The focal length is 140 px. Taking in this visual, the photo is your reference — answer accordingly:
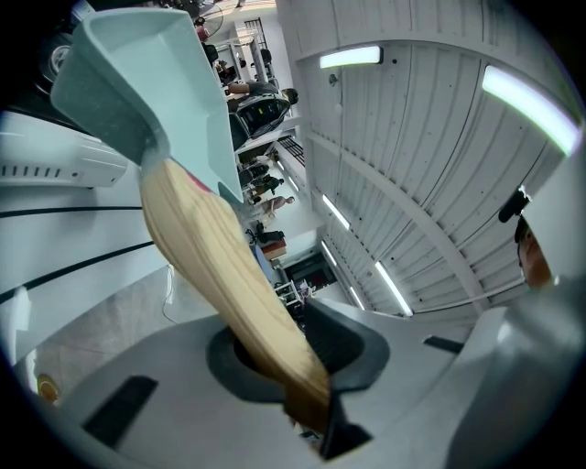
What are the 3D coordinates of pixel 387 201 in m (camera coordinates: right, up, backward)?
(1.636, 0.578, -2.096)

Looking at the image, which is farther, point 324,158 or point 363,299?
point 363,299

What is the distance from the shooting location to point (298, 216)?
199.87 inches

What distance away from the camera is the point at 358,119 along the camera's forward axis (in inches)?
69.50

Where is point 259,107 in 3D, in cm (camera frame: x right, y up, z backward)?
(-27.3, 102.8, -87.2)

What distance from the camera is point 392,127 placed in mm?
1336

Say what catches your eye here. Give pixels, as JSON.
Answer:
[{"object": "pan", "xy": [156, 82]}, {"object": "handle", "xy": [220, 275]}]

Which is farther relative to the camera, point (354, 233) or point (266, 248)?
point (266, 248)

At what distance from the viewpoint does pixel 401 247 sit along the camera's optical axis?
85.40 inches

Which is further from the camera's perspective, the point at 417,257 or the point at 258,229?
the point at 258,229

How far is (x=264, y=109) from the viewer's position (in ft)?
2.93

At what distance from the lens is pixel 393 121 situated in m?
1.27

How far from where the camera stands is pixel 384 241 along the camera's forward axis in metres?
2.61

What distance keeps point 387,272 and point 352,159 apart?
2.35m

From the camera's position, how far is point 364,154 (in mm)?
2073

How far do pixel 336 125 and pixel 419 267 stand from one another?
3.09 metres

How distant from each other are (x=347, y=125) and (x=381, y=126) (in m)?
0.80

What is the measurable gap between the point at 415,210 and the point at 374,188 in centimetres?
91.8
